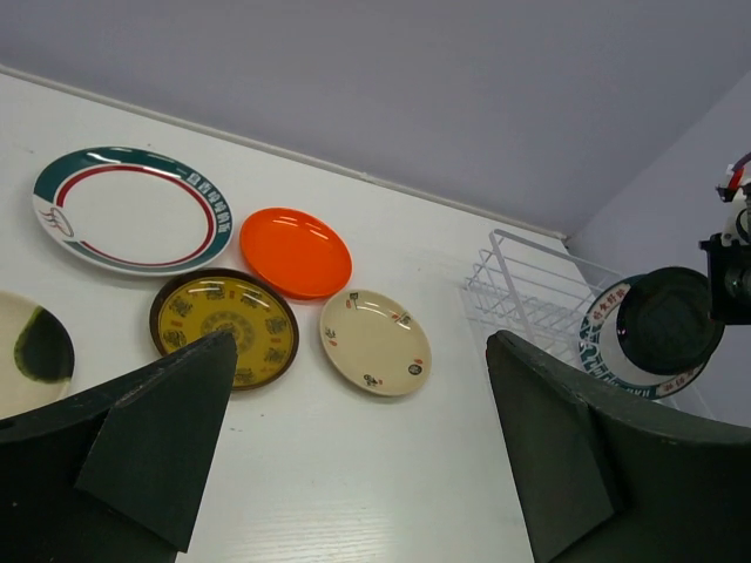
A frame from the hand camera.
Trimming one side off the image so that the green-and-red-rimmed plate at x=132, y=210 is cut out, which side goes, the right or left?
Left

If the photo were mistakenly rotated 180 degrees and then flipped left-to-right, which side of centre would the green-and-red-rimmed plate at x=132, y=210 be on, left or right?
Left

